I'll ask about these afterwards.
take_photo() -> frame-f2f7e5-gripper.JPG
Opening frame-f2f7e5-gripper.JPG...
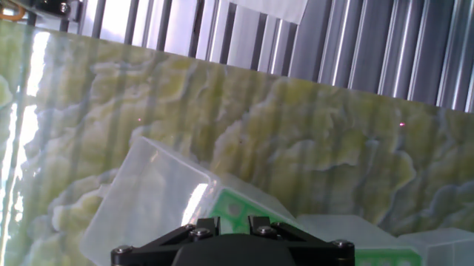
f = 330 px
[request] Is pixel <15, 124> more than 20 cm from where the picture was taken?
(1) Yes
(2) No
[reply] 1
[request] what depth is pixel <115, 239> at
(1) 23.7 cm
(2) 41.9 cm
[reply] 2
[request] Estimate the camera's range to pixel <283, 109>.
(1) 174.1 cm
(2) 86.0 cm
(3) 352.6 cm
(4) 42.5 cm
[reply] 4
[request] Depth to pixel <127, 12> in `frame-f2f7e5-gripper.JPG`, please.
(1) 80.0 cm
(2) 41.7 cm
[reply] 2
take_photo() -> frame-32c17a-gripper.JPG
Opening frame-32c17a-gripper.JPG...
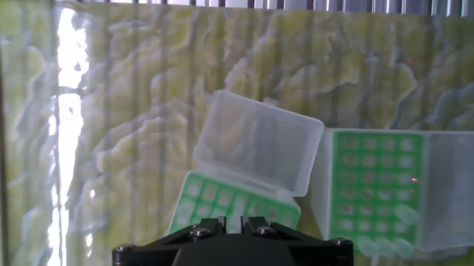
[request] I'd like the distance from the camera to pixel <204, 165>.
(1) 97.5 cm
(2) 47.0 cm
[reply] 2
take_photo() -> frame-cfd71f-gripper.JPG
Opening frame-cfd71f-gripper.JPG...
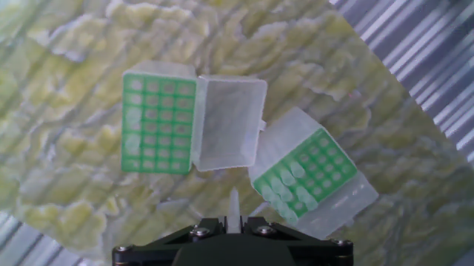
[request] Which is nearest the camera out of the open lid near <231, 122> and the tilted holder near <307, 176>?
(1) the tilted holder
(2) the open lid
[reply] 1
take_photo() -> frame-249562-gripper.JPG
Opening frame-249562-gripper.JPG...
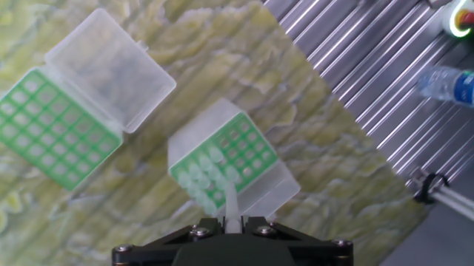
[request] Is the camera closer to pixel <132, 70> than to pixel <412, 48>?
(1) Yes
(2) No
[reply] 1
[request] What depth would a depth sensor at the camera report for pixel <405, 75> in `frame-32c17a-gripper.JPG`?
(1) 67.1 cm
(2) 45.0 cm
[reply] 2
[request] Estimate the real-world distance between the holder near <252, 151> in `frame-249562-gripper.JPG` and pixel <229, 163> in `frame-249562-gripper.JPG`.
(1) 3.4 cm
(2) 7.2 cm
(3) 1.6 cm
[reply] 1
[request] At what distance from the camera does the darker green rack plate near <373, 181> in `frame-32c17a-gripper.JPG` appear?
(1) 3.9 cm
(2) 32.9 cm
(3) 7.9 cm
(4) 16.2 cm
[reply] 2
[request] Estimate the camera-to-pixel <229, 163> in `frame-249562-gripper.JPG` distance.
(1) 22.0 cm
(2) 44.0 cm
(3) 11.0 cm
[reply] 2
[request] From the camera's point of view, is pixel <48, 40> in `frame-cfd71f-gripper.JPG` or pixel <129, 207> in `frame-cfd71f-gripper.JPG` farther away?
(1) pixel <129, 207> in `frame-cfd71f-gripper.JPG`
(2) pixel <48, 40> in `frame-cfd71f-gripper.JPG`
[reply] 1
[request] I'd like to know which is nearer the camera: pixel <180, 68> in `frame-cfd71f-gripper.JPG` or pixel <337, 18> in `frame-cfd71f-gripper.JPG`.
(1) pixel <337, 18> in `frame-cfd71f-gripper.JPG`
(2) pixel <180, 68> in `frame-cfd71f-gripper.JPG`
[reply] 2
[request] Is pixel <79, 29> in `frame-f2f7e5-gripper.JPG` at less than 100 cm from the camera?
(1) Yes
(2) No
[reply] 1
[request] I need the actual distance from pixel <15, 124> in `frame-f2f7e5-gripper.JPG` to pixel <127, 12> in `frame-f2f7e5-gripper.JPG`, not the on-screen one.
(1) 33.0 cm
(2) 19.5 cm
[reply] 2
